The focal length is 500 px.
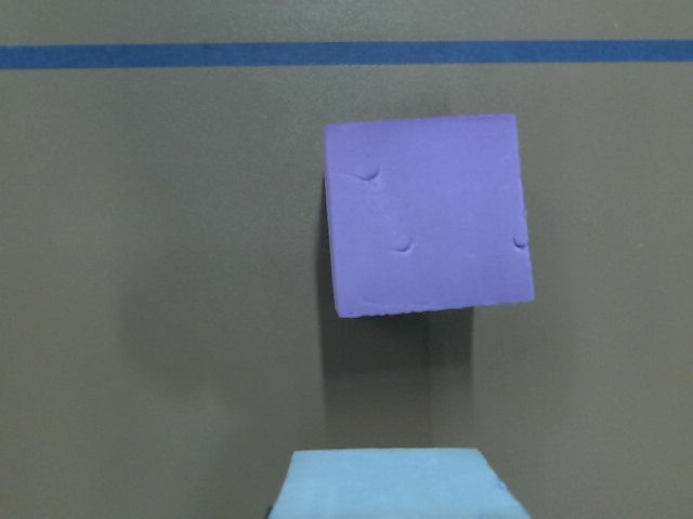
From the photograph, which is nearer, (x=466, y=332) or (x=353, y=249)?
(x=353, y=249)

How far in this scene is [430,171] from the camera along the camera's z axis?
0.514 feet

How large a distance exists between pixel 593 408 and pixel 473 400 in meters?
0.054

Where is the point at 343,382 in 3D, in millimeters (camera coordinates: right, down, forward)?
(-1, 53, 212)

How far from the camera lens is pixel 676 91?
0.226 m

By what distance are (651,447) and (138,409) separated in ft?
0.729

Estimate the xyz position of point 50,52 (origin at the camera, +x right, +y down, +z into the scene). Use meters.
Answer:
(-0.126, -0.087, 0.211)

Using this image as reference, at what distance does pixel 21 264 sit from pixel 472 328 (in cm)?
19.2

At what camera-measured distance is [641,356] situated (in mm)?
221

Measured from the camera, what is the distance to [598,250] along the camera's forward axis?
0.221 metres

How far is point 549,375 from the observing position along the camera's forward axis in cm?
21.8

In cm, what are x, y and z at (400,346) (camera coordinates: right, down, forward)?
(2.3, 3.8, 21.4)

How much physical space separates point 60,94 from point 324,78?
11.2cm

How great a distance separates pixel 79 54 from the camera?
21.1cm

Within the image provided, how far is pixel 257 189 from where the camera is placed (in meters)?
0.213

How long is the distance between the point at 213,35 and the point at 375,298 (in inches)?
5.55

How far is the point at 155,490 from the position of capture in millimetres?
206

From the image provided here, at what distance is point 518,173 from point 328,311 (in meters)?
0.097

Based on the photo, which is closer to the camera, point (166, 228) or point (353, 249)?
point (353, 249)

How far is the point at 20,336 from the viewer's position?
205 millimetres
